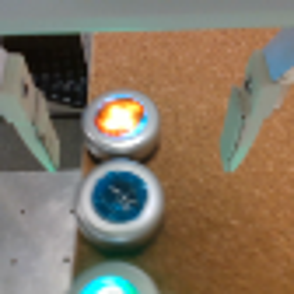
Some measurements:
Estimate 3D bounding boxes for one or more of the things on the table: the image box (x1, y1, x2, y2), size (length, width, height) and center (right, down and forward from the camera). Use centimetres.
1. round silver metal container: [77, 158, 164, 248], [6.6, 6.2, 4.1], [-1.9, 4.8, 28.8] cm
2. round silver metal container: [80, 91, 161, 161], [6.7, 6.1, 3.8], [-2.2, -1.3, 32.7] cm

